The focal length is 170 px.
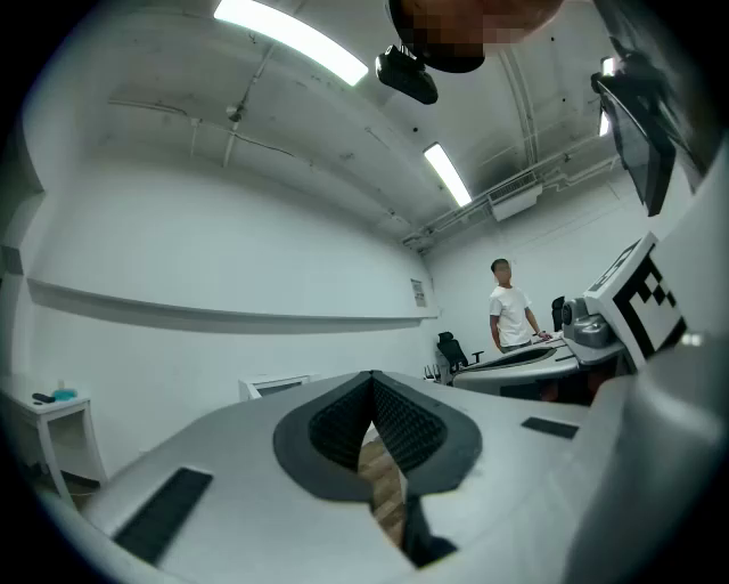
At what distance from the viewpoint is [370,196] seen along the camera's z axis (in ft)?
6.757

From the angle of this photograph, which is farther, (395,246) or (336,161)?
(395,246)

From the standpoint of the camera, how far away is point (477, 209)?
2436mm

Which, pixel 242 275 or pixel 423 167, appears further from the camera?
pixel 423 167

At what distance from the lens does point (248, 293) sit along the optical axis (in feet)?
3.839

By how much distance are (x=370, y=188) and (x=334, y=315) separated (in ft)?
5.718

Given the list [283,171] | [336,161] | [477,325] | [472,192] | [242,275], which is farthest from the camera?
[477,325]

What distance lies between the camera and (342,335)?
71.15 inches

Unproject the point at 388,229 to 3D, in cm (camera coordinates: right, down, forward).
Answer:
(37.9, -106.9, 284.0)

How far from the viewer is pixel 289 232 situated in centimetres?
159.0

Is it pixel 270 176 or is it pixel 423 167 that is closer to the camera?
pixel 270 176

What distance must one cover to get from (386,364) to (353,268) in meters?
1.287

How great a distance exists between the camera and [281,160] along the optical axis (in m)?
1.443

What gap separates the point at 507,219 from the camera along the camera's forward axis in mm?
2442

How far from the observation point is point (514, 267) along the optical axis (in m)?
2.368

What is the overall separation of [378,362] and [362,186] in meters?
2.238

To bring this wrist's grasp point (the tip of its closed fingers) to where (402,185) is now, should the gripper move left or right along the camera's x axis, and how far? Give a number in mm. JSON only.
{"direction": "right", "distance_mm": 503}

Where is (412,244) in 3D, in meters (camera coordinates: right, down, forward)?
(0.919, -0.949, 3.308)

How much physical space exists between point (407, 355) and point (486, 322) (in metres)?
1.578

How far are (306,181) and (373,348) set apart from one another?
7.104 ft

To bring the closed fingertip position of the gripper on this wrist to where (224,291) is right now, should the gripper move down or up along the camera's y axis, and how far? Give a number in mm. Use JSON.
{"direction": "up", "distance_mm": 58}

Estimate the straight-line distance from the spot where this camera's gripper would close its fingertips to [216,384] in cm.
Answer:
147.5

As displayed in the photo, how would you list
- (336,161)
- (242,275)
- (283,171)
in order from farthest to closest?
(336,161) > (283,171) > (242,275)

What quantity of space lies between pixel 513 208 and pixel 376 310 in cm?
274.0

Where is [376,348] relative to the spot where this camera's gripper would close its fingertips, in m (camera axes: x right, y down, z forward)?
(0.111, 0.652, 1.971)

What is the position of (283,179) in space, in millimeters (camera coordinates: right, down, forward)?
(-965, -1295, 1658)

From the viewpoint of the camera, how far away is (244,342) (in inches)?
45.20
